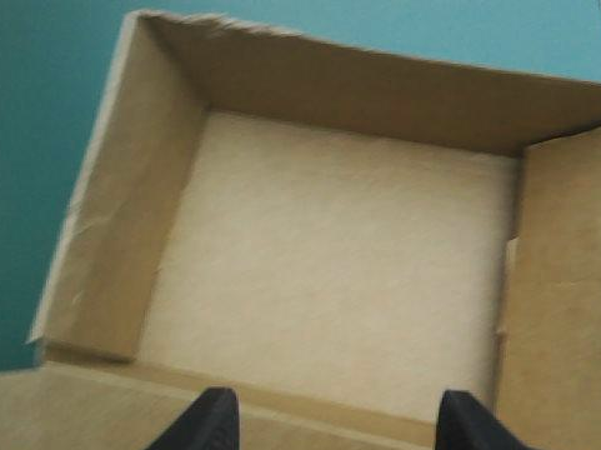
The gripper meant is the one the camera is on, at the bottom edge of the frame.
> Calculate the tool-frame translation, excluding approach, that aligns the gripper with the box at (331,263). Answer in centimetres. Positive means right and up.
-0.1, -6.0
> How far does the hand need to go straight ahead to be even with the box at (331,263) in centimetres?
26.2
